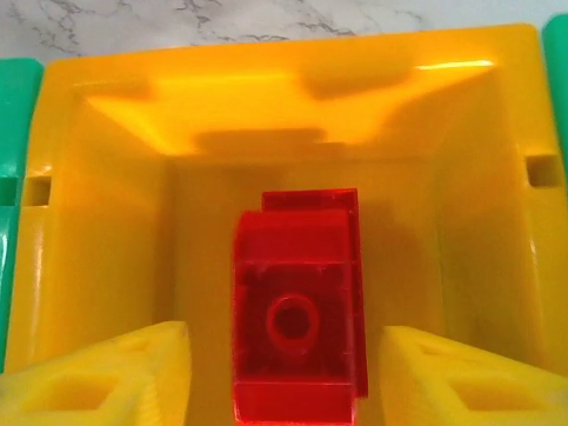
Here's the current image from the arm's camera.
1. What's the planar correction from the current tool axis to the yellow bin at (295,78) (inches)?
Shift 0.1 in right and 1.8 in up.
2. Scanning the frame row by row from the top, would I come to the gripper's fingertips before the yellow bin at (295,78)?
No.
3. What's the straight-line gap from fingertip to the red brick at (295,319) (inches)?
It measures 1.2 in.
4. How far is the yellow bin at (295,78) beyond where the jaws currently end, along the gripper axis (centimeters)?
About 3.8 cm.
